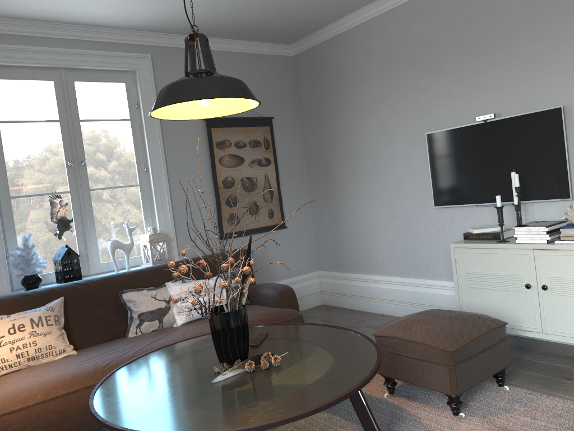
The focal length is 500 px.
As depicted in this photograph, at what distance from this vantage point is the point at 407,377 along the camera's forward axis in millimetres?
2661

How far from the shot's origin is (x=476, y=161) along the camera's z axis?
3.69 m

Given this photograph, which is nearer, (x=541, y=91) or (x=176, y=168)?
(x=541, y=91)

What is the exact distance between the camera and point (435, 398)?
2.73 meters

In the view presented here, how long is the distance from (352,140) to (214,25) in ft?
5.28

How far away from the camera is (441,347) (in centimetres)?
247

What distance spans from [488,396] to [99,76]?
144 inches

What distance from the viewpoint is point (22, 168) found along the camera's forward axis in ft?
12.2

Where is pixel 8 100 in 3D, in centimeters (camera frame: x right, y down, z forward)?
(-206, -83, 368)

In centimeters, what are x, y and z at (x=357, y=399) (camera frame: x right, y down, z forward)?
(32, 84, 224)

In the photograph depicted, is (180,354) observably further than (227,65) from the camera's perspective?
No

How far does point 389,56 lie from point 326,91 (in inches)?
32.8

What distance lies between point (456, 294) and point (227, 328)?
1865 mm

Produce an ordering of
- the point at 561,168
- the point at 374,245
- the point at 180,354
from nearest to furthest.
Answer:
1. the point at 180,354
2. the point at 561,168
3. the point at 374,245

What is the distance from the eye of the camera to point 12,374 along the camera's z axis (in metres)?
2.79

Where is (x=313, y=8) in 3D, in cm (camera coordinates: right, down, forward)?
(22, -171, 417)

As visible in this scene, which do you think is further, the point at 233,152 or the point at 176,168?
the point at 233,152

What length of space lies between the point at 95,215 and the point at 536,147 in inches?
131

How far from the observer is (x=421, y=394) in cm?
280

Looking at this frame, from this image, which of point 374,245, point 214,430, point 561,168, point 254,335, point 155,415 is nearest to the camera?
point 214,430

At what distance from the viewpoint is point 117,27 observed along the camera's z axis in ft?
13.2

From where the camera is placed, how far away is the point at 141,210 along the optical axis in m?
4.25

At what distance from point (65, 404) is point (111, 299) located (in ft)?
3.08
